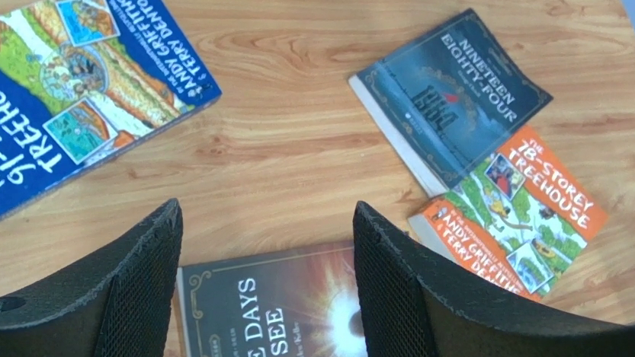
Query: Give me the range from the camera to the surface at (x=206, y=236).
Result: 0.398 meters
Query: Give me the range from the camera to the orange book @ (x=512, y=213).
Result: 0.515 meters
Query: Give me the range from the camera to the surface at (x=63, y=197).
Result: 0.355 meters
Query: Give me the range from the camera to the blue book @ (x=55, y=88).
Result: 0.348 meters
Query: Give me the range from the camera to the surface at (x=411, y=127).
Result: 0.499 meters
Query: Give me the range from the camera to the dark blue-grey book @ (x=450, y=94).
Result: 0.536 meters
